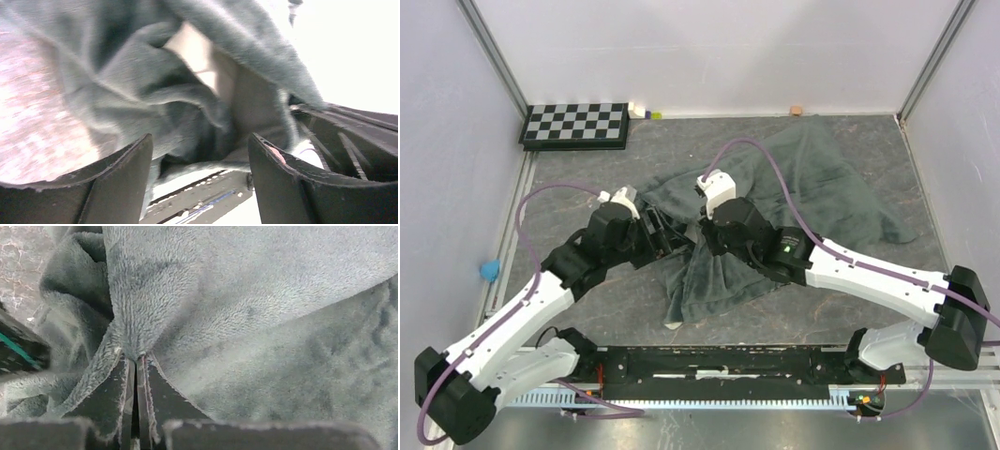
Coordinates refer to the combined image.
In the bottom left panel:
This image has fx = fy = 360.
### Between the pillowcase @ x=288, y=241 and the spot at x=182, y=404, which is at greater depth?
The pillowcase @ x=288, y=241.

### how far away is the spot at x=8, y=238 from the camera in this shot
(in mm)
349mm.

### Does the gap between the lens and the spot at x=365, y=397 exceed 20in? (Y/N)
N.

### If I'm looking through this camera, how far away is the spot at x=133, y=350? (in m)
0.146m.

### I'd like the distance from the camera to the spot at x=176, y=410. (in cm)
8.4cm.

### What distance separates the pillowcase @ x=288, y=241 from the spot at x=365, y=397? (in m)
0.122m.

